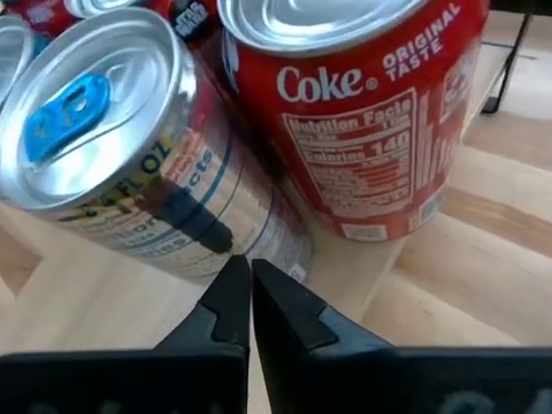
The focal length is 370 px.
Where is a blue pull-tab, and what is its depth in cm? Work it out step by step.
Pixel: (70, 114)
Edges: (25, 149), (110, 83)
Apparent size = sqrt((110 - 25)^2 + (149 - 83)^2) = 108 px
Real size ≈ 2.6 cm
Distance = focal length * real size / apparent size = 370 * 2.6 / 108 = 8.9 cm
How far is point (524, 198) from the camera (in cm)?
19.2
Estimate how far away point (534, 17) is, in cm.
22.7
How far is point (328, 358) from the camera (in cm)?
5.5
